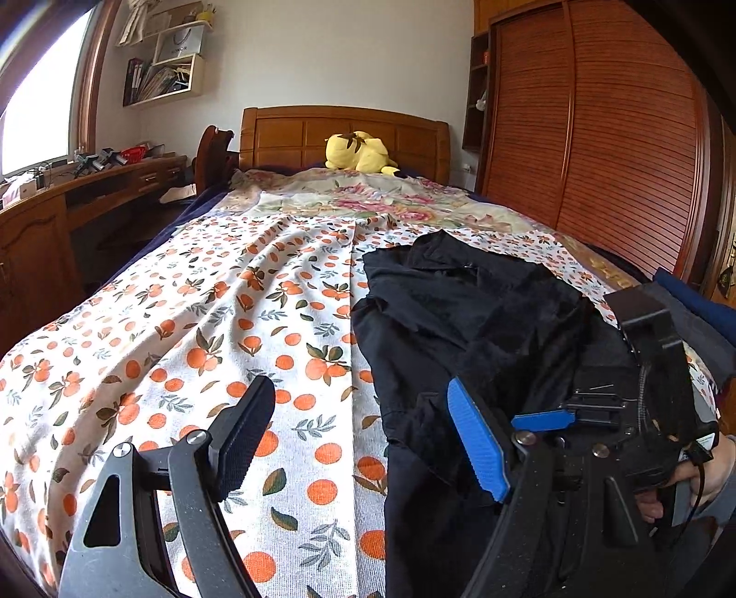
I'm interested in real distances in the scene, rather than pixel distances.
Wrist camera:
Let me check the distance from the spot at (262, 180) to the spot at (192, 104).
Answer:
about 92.7 centimeters
Find a wooden headboard and give the pixel.
Answer:
(295, 134)
How much distance separates the camera from the spot at (588, 229)?
Answer:
about 84.0 centimeters
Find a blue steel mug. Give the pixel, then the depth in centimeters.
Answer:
blue steel mug not visible
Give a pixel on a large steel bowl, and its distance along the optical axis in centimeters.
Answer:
large steel bowl not visible
Locate the large black garment and estimate the distance from the camera (centimeters).
Answer:
(469, 313), 35.1 centimeters
